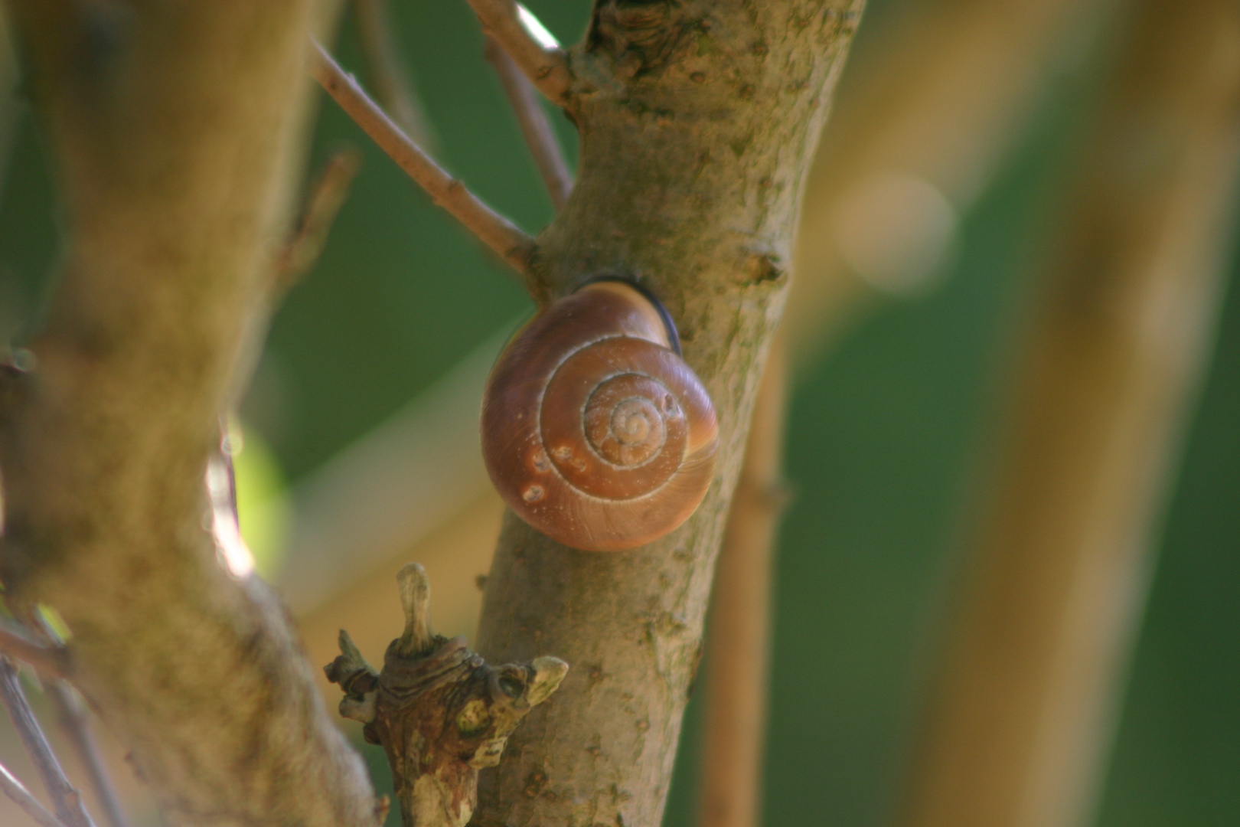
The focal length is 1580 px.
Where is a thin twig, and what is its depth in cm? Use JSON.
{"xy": [423, 166], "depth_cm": 13.2}
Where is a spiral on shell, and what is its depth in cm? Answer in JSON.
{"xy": [599, 422], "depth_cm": 13.5}
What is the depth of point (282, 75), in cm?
8.8
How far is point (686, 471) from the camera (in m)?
0.130
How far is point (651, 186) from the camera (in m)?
0.130
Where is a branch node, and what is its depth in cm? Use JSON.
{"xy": [416, 612], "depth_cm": 11.6}
